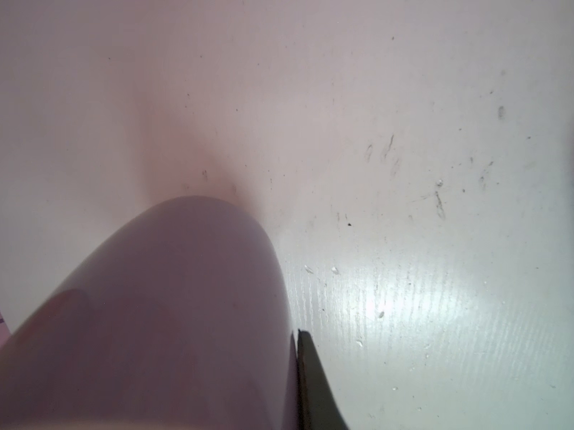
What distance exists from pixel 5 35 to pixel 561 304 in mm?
356

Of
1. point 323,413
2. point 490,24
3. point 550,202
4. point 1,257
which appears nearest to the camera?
point 323,413

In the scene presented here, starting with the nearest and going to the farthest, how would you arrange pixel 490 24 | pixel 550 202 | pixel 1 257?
pixel 490 24
pixel 550 202
pixel 1 257

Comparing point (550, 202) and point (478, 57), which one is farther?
point (550, 202)

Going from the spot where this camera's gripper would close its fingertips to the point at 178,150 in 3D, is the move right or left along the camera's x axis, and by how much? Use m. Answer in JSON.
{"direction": "left", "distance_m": 0.061}

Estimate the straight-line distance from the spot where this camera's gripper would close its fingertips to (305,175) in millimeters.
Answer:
85

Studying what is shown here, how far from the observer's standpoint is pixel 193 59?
0.12 meters

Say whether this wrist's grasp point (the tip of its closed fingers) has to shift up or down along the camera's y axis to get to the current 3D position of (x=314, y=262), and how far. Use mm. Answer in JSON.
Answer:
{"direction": "up", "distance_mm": 21}

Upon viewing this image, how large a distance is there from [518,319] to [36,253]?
0.33 metres

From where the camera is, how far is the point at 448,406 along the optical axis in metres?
0.19

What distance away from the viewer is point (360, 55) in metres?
0.12

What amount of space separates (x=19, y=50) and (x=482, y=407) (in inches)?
14.62

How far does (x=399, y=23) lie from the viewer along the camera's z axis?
0.381 ft

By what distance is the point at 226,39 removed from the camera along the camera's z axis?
0.396 ft

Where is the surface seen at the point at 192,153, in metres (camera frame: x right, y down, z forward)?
(-0.054, -0.033, 0.138)

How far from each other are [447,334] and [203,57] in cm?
22.3

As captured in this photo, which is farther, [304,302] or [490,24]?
[304,302]

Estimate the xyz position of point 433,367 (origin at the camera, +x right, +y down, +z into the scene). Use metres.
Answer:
(0.107, 0.105, 0.179)

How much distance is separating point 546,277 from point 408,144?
0.12 metres

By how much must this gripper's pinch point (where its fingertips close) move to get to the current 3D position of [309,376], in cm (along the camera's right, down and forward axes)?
(0.8, -0.6, -2.4)

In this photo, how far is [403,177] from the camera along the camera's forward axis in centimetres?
13.8

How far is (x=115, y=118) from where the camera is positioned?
133 mm

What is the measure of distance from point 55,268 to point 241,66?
17.6 centimetres

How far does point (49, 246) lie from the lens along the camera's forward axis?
15.9cm

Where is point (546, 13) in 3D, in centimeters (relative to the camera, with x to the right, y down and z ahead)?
(12.3, -8.9, 11.3)

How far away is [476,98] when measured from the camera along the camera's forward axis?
0.410ft

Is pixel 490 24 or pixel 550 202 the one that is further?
pixel 550 202
